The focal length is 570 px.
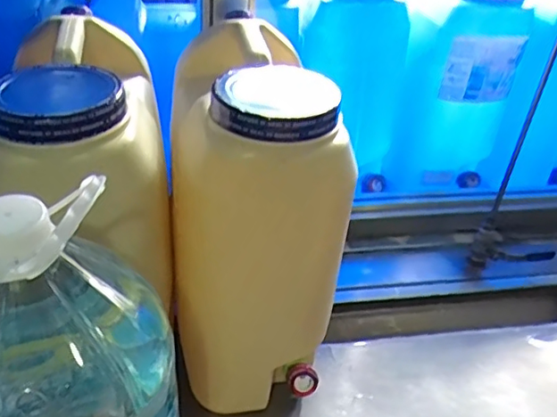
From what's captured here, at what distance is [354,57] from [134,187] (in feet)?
1.954

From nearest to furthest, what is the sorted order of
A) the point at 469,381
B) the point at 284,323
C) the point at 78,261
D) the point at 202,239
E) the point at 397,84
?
the point at 78,261
the point at 202,239
the point at 284,323
the point at 469,381
the point at 397,84

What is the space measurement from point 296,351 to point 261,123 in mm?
337

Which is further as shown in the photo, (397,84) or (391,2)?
(397,84)

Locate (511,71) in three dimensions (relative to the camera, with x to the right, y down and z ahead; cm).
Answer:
(41.3, -24.3, 103.4)

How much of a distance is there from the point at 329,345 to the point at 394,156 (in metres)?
0.431

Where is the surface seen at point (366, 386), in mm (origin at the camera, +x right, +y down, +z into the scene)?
(121, 245, 792)

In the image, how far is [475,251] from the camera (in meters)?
1.020

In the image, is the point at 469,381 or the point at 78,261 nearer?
the point at 78,261

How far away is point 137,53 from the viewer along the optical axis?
692 mm

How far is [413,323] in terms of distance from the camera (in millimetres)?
977

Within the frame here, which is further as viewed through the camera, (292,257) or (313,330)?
(313,330)

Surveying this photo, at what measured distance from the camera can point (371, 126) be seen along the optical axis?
42.86 inches

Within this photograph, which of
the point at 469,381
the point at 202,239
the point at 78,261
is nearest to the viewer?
the point at 78,261

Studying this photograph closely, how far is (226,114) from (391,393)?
49.0 centimetres

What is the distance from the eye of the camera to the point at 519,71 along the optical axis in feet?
3.465

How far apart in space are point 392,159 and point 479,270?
0.264m

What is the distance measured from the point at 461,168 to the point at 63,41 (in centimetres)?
82.2

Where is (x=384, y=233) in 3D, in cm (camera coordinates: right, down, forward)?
(19.7, 4.6, 107.8)

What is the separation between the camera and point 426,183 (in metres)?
1.121

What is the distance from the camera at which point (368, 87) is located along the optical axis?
1040mm

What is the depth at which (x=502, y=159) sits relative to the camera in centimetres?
117.5

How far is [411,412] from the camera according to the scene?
0.772m
